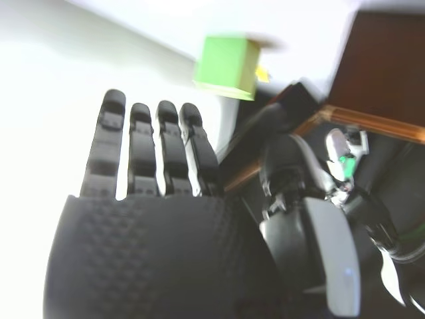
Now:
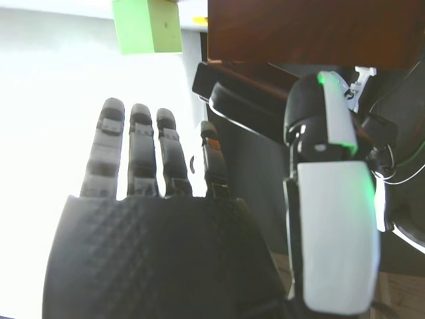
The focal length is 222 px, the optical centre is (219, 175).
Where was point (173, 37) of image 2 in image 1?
[251, 80]
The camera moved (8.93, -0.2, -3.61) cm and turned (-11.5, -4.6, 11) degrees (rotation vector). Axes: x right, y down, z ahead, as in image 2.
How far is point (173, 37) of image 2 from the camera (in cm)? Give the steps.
Match in image 1: (251, 80)
Lens distortion: small
Corrected for the turn = (251, 80) rotated by (11.5, 4.6, -11) degrees = (248, 13)
Shift in x = 248 - 173 = 75 px
Pixels from centre = 248 - 219 = 29 px
Depth = (focal length · move right - pixels from centre · move ahead) / shift = (222 · 8.93 - 29 · (-3.61)) / 75 = (1982.46 - (-104.69)) / 75 = 2087.15 / 75 = 27.8 cm
